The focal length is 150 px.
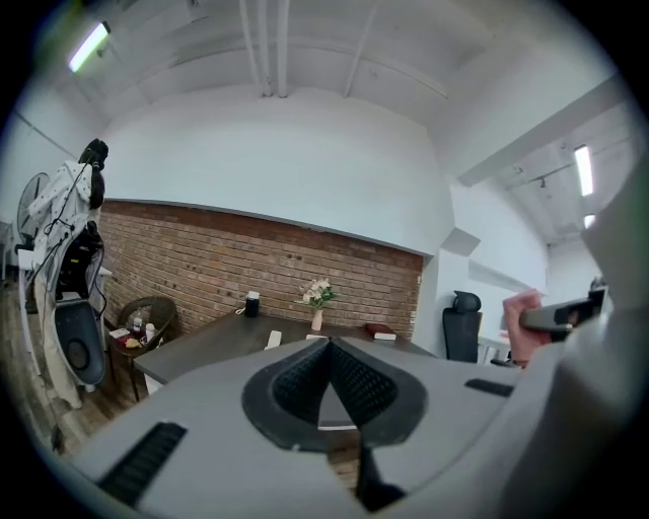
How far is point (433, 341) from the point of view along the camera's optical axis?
972 mm

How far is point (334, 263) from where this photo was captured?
1133mm

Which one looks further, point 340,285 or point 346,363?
point 340,285

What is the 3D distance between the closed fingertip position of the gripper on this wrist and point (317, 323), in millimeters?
879

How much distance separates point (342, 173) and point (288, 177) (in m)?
0.405

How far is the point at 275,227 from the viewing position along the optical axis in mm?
1090

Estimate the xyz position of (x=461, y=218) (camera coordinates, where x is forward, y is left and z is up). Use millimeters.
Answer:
(965, -1085, 335)

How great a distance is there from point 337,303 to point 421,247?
2.652 feet

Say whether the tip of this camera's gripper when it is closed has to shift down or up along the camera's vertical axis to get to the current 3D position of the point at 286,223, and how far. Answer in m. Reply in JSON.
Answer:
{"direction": "up", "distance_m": 0.328}

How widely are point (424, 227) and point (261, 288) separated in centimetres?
137.9

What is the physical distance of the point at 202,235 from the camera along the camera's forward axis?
0.990m

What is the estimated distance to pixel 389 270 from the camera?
120.2 centimetres

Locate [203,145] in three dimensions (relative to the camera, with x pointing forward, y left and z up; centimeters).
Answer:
(91.7, 106.4, 99.5)

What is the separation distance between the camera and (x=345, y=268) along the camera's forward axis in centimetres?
114.2

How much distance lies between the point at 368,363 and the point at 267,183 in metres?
1.168

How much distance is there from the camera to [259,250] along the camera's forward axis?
105.3 centimetres

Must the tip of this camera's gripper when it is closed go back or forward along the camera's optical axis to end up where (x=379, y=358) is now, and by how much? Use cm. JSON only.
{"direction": "back", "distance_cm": 4.0}

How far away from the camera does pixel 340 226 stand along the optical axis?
1.025 m

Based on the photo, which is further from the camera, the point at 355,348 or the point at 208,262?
the point at 208,262

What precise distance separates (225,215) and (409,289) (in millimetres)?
1621

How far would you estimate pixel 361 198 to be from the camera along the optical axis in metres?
1.075

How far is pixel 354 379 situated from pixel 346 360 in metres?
0.013

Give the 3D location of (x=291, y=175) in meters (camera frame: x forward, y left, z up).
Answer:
(1.007, 0.251, 0.610)

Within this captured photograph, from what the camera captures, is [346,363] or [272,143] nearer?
[346,363]

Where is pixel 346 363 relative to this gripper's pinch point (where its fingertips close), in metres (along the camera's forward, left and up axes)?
(-0.028, -0.004, -0.009)
